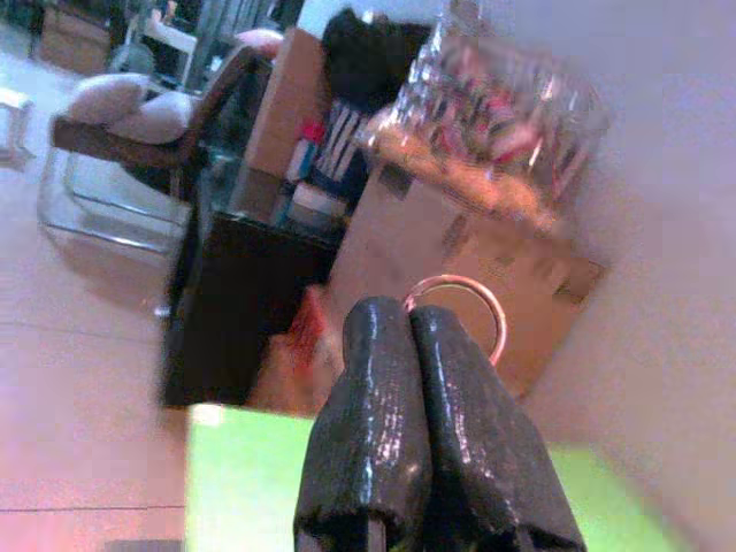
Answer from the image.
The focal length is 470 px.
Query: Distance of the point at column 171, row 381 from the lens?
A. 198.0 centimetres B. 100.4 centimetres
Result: B. 100.4 centimetres
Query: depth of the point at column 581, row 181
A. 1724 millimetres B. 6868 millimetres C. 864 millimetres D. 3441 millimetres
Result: C. 864 millimetres
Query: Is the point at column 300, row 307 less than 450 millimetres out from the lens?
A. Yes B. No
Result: B. No
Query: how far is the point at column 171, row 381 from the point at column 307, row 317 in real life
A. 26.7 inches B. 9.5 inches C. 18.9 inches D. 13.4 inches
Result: D. 13.4 inches
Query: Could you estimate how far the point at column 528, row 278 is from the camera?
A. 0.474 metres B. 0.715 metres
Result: B. 0.715 metres
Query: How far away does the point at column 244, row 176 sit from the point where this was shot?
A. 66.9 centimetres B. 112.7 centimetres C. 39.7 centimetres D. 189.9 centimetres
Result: B. 112.7 centimetres
